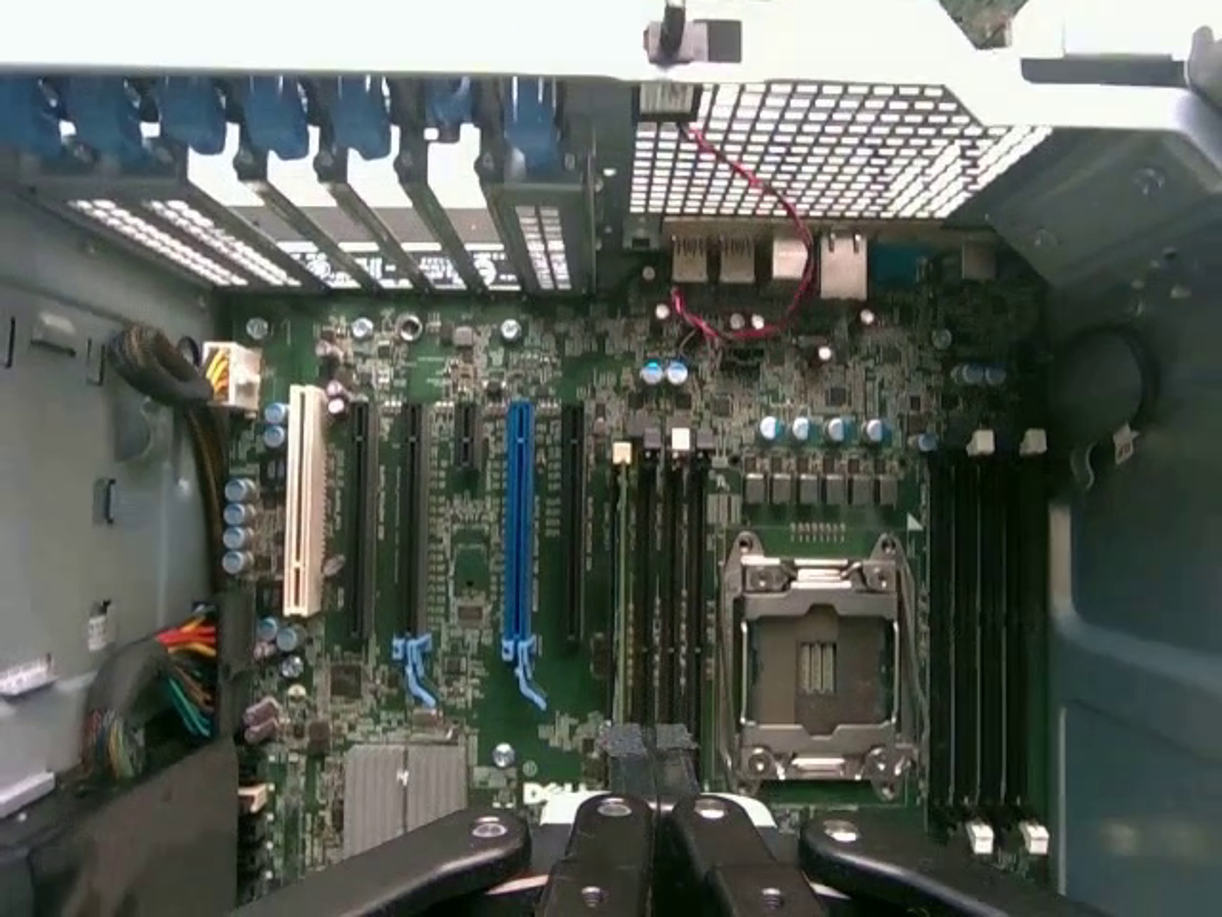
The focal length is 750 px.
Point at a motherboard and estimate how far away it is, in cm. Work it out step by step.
Position in the image: (541, 524)
Edges: (253, 593), (929, 544)
Span in the image = sqrt((929 - 253)^2 + (593 - 544)^2) = 678 px
Real span ≈ 26.5 cm
Distance from the camera = focal length * real span / span in the image = 750 * 26.5 / 678 = 29.3 cm
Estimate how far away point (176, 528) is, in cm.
27.2
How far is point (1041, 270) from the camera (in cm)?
24.9
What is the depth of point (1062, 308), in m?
0.286
